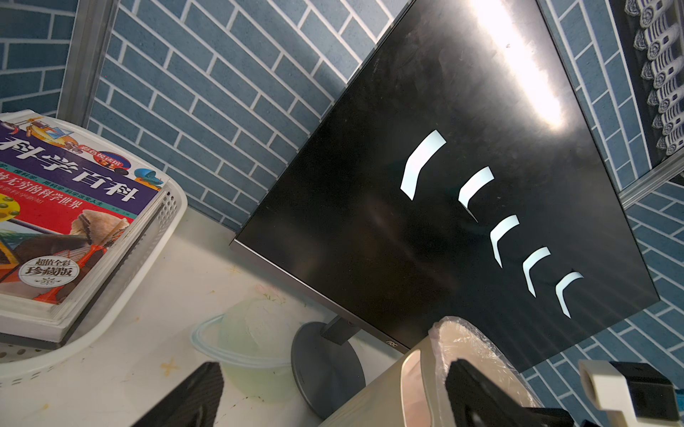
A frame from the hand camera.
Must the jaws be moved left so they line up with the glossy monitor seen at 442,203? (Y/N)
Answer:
N
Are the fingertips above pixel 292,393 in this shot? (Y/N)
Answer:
Y
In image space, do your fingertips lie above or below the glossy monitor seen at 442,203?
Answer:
below
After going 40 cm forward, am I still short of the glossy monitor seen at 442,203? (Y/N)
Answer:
N
